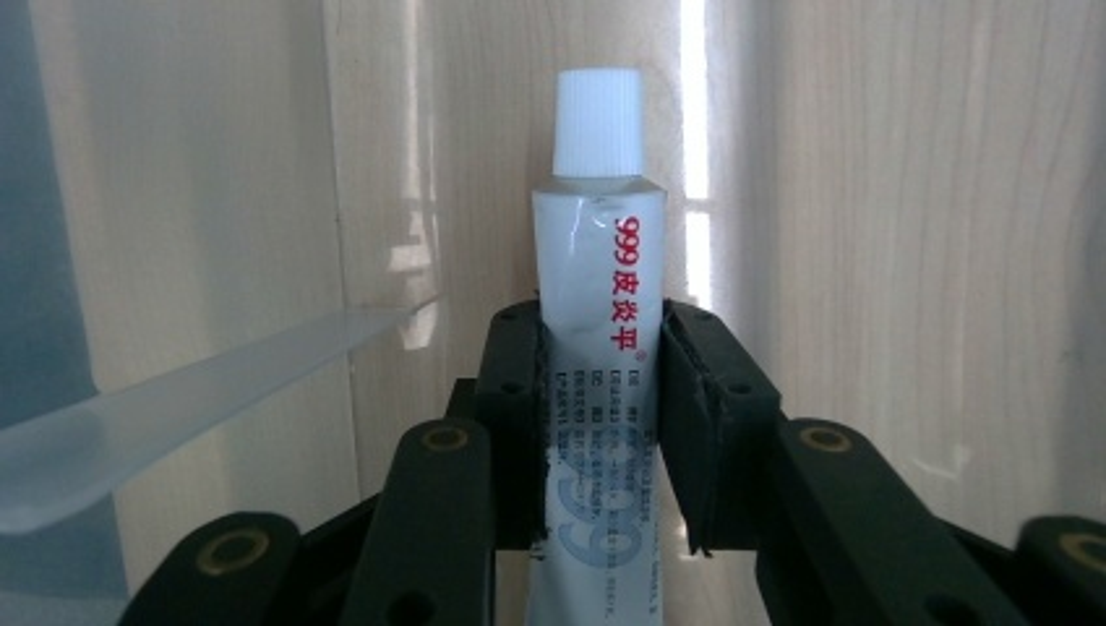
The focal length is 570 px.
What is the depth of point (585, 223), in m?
0.082
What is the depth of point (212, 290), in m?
0.126
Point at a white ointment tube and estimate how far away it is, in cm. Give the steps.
Position in the image: (598, 353)
Edge pixels: (545, 346), (657, 347)
Size in the image = √((657 - 545)² + (347 - 346)²) = 112 px
Real size ≈ 1.7 cm
Depth = focal length · real size / size in the image = 570 · 1.7 / 112 = 8.7 cm
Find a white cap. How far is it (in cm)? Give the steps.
Position in the image: (598, 121)
Edge pixels: (598, 69), (598, 176)
Size in the image = 176 - 69 = 107 px
Real size ≈ 1.5 cm
Depth = focal length · real size / size in the image = 570 · 1.5 / 107 = 8.0 cm
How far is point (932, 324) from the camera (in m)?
0.126
